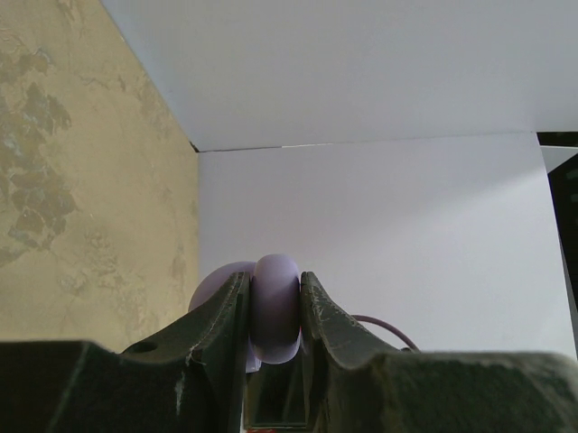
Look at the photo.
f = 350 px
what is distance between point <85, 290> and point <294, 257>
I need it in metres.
about 0.553 m
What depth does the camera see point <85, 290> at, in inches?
about 14.3 in
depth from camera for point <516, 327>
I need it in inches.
about 33.6 in
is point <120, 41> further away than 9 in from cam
yes
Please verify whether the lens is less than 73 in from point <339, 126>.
yes
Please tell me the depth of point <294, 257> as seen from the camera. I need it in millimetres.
about 869 mm
